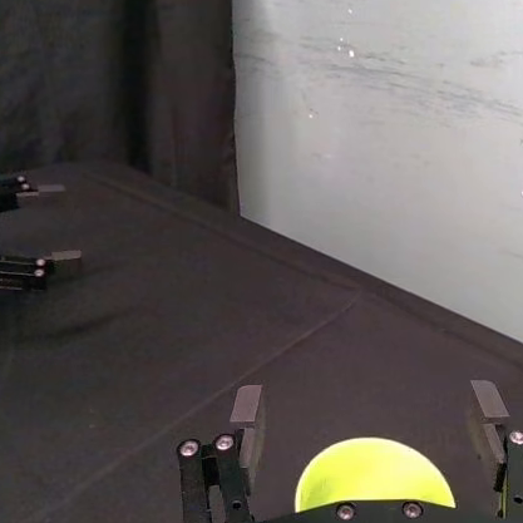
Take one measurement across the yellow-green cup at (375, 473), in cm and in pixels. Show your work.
Actual span ≈ 6.6 cm
Edge pixels: (301, 476), (440, 471)
Span in pixels = √((440 - 301)² + (476 - 471)²) = 139 px
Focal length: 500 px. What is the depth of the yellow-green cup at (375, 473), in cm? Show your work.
Depth = focal length × actual span / span in pixels = 500 × 6.6 / 139 = 23.7 cm
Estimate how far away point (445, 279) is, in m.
0.79
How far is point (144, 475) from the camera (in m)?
0.30
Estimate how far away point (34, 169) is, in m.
0.76
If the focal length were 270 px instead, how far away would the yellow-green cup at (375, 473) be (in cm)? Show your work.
Depth = focal length × actual span / span in pixels = 270 × 6.6 / 139 = 12.8 cm
